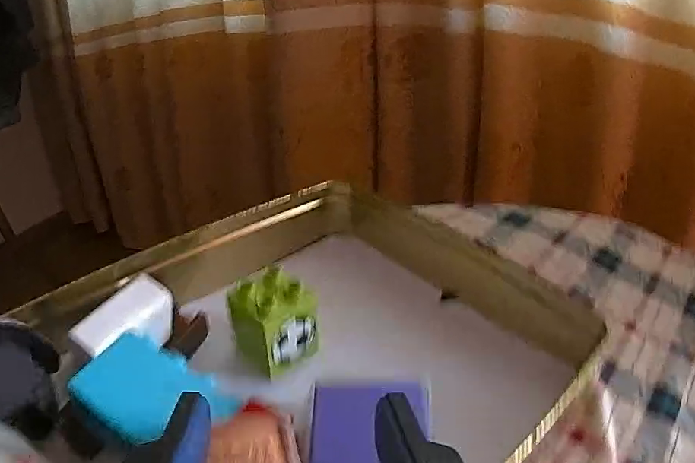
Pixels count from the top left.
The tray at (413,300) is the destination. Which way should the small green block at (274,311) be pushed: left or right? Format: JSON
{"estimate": "right"}

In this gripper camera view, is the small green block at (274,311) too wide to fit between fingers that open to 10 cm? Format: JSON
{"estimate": false}

